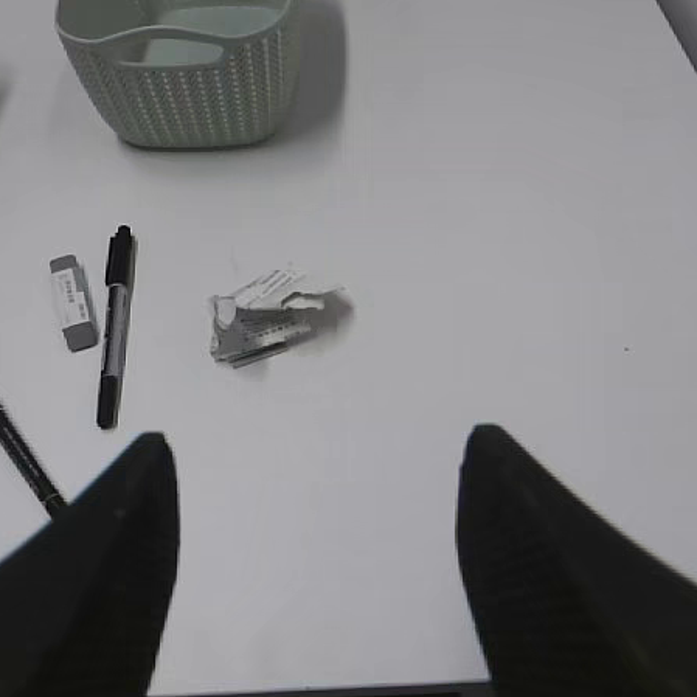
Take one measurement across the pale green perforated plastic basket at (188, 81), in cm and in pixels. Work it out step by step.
True size ≈ 13.6 cm
Edges: (73, 67), (297, 67)
Apparent size = 297 - 73 = 224 px
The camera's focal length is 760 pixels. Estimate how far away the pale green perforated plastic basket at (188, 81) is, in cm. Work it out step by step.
Distance from the camera = focal length * true size / apparent size = 760 * 13.6 / 224 = 46.1 cm
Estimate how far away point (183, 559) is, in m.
0.344
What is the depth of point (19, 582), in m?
0.078
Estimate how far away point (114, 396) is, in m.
0.393
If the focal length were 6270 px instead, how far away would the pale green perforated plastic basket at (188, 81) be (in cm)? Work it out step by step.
Distance from the camera = focal length * true size / apparent size = 6270 * 13.6 / 224 = 380.7 cm
